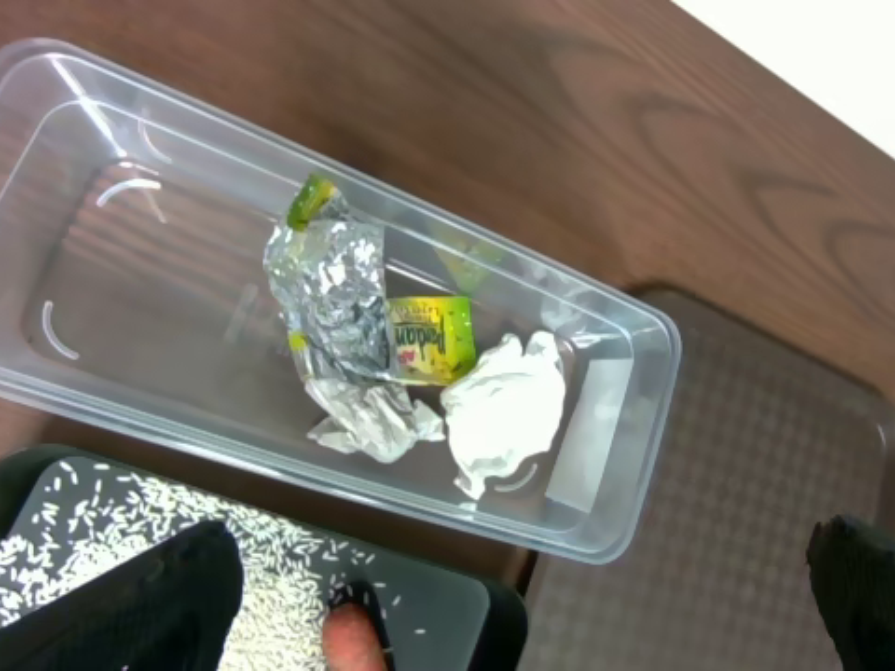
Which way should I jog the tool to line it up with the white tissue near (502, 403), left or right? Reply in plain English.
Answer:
For the white tissue near (502, 403), it's left.
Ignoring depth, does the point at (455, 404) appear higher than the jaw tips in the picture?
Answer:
Yes.
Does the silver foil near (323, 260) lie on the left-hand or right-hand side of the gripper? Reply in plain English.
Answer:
Left, no doubt.
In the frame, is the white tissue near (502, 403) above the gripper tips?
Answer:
Yes.
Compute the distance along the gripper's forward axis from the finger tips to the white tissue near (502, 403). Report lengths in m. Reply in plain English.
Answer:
0.228 metres or so.
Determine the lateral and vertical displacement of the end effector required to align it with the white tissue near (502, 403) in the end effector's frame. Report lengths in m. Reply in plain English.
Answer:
Go 0.011 metres left and 0.117 metres down.
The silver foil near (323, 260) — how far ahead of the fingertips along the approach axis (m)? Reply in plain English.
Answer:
0.191 metres along the approach axis.
